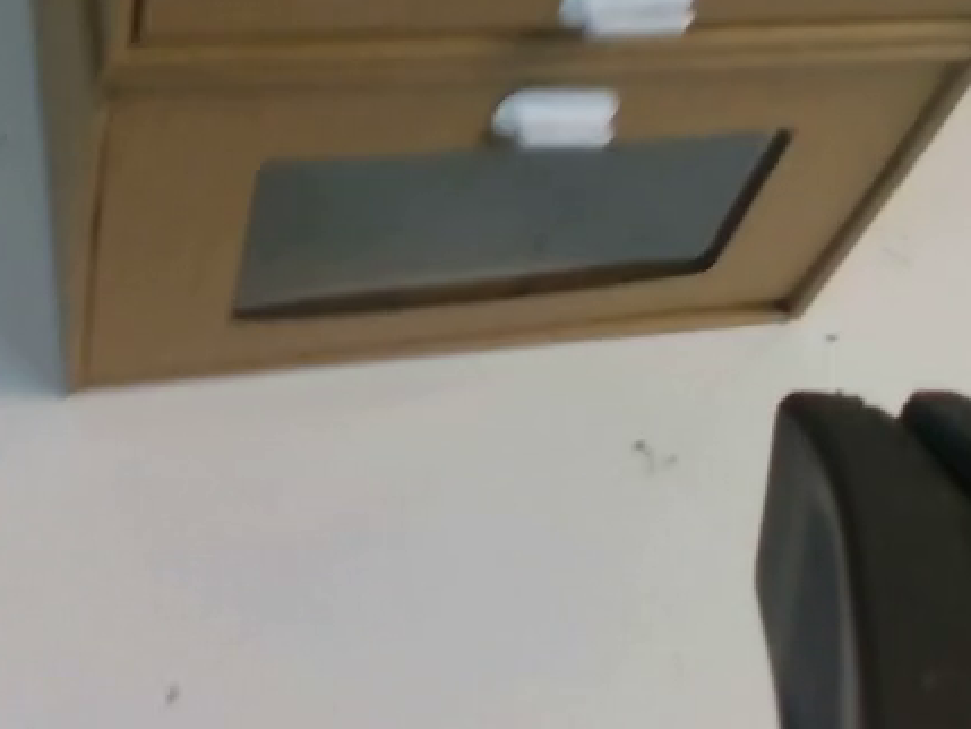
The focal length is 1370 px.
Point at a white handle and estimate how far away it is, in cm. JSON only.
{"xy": [533, 118], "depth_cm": 40.7}
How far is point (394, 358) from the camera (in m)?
0.492
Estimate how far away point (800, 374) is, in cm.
50.9
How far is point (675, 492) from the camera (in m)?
0.470
